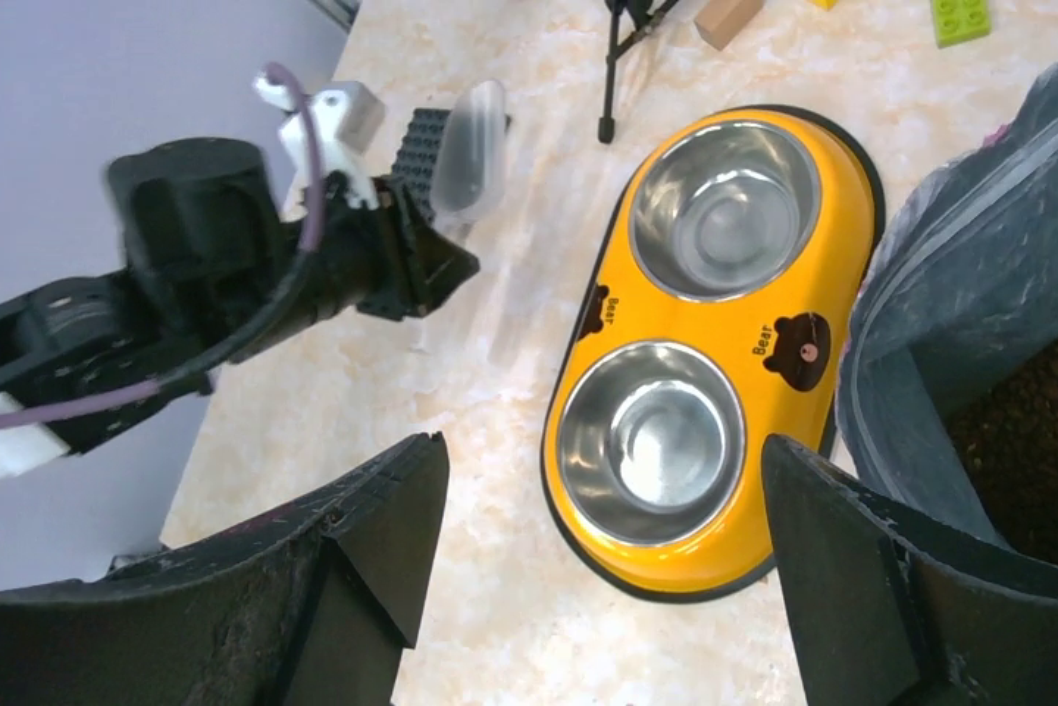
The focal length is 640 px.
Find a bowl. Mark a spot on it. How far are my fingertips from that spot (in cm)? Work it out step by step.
Where the fingertips would meet: pixel (599, 445), depth ≈ 14.9 cm
Bowl: pixel (653, 422), depth ≈ 47.1 cm
Ahead = object depth - fingertip depth = 47.1 - 14.9 = 32.2 cm
Right of the fingertips ≈ 3.1 cm
Down from the fingertips ≈ 2.8 cm
Total distance = sqrt(ahead^2 + right^2 + down^2) = sqrt(32.2^2 + 3.1^2 + 2.8^2) = 32.5 cm
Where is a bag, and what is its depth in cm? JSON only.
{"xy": [1029, 228], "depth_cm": 14.8}
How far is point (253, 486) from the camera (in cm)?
66.1
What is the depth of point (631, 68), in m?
0.572
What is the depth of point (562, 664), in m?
0.467
